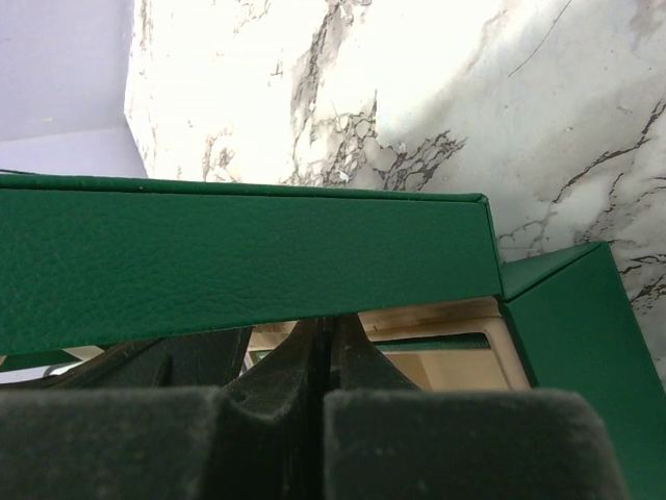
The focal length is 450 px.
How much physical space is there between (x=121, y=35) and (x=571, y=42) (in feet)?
1.843

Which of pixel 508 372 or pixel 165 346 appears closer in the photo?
pixel 508 372

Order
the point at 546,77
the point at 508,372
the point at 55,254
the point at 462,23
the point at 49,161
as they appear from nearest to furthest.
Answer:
the point at 55,254 < the point at 508,372 < the point at 546,77 < the point at 462,23 < the point at 49,161

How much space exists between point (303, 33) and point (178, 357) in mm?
193

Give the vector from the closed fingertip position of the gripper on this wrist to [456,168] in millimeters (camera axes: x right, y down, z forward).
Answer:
(53, -55, 46)

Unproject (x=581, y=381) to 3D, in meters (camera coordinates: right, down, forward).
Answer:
(0.070, 0.037, 0.124)

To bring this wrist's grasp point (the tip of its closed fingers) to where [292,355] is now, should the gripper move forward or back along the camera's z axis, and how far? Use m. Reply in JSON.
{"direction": "back", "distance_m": 0.054}

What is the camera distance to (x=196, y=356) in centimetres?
15.6

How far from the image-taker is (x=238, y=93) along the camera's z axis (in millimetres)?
348

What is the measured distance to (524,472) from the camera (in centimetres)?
2.9

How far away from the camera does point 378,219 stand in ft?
0.356

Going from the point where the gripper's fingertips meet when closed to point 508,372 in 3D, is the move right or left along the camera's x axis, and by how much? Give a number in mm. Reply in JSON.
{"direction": "right", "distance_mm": 45}

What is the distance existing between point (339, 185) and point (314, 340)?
17.9 centimetres

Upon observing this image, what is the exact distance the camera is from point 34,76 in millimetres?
566

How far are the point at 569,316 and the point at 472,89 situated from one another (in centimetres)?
9.7

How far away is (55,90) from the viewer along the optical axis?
23.78 inches

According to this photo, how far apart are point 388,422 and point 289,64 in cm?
27.9

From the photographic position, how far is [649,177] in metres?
0.134

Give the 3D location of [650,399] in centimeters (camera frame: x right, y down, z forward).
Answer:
(10.4, 4.9, 14.1)

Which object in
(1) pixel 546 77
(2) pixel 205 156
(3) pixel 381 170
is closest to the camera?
(1) pixel 546 77

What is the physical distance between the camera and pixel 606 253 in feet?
0.483

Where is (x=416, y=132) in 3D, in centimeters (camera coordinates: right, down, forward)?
(3.9, -5.4, 20.9)

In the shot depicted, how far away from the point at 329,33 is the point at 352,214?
0.171 m

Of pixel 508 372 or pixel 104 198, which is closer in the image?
pixel 104 198

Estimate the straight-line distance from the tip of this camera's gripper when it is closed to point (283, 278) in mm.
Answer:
57

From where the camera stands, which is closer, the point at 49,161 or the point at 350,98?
the point at 350,98

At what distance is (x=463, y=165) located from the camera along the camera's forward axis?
19.2 centimetres
